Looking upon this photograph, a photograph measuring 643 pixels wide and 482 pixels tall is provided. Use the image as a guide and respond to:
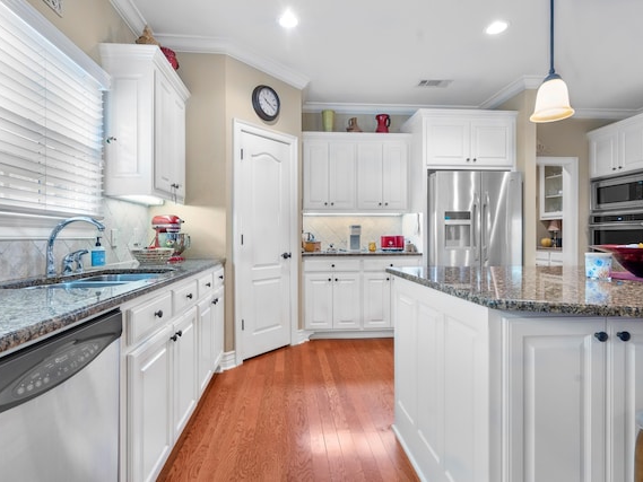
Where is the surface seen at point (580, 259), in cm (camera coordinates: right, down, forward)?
(338, 24, 474)

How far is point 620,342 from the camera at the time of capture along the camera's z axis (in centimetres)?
106

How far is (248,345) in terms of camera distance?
3.11 meters

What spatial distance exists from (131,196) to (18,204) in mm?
962

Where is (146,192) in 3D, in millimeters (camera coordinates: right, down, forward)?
(-1099, -304, 2176)

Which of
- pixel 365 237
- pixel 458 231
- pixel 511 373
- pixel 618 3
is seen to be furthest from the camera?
pixel 365 237

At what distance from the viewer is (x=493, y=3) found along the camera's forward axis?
2573 millimetres

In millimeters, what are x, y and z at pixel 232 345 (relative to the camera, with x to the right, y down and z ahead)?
(-764, 897, 2987)

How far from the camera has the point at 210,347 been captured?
2420 mm

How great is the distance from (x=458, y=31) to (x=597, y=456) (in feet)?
9.80

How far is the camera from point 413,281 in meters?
1.71

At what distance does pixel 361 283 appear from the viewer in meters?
3.86

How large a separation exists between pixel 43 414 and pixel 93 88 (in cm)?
199

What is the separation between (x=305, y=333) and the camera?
3781 millimetres

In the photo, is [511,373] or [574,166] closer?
[511,373]

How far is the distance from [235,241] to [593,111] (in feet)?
15.8

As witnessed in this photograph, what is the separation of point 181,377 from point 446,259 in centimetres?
292

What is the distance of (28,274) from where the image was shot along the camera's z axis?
155cm

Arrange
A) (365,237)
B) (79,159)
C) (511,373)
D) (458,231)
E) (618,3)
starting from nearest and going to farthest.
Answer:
(511,373) < (79,159) < (618,3) < (458,231) < (365,237)

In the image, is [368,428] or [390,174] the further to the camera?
[390,174]

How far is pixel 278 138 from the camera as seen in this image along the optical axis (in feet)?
11.1

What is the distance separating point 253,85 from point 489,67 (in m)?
2.30

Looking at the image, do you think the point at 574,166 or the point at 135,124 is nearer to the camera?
the point at 135,124
